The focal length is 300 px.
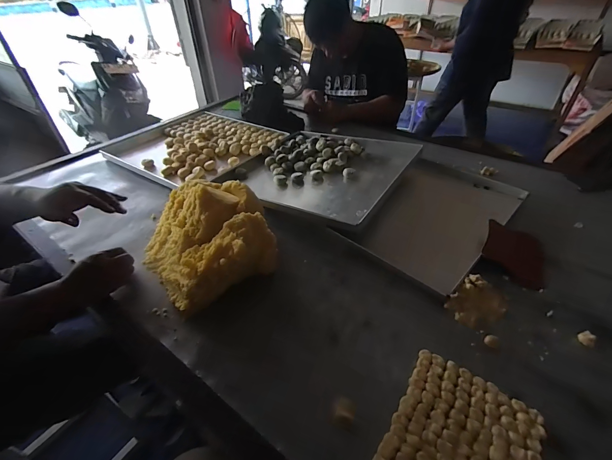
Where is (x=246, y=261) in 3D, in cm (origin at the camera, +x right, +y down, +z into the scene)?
(-11.6, 6.2, 59.3)

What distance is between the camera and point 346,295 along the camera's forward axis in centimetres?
62.7

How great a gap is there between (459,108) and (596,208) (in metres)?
1.44

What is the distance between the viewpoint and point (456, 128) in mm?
2070

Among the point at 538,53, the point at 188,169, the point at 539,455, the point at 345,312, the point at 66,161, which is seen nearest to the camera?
the point at 539,455

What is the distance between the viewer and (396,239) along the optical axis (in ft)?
3.34

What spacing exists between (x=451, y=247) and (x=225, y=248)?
71.9 cm

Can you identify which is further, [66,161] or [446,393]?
[66,161]

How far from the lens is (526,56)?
7.074 ft

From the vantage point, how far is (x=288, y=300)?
0.62m

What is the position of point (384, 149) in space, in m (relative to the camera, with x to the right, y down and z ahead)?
(0.263, -0.268, 1.014)

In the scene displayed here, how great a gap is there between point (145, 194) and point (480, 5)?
1.90 meters

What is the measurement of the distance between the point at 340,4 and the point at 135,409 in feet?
5.51

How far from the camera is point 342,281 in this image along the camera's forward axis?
0.66m

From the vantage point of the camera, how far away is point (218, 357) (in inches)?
21.53

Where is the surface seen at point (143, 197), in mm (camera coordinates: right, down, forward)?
(-484, -96, 905)

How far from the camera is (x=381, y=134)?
4.826 feet

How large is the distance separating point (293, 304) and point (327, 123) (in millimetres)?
973

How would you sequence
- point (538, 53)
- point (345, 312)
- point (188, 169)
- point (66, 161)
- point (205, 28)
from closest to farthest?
1. point (345, 312)
2. point (188, 169)
3. point (66, 161)
4. point (205, 28)
5. point (538, 53)

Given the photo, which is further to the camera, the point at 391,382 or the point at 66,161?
the point at 66,161

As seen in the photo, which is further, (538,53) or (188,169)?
(538,53)

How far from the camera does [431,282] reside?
3.121 feet

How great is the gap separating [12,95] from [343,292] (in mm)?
2213
